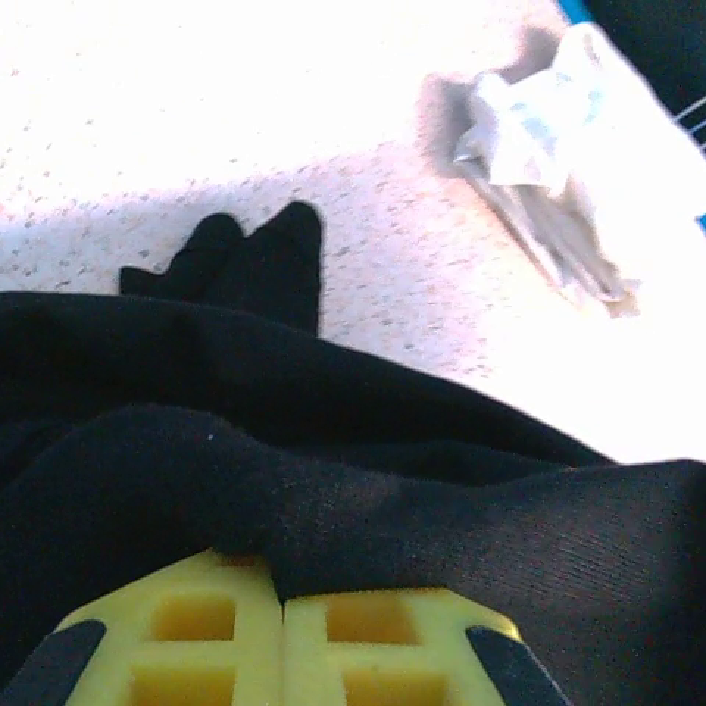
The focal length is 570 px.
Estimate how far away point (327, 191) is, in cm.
31.5
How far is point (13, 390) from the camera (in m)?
0.169
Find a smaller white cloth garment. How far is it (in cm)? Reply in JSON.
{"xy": [572, 150], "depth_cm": 36.1}
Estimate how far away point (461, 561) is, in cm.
7.2
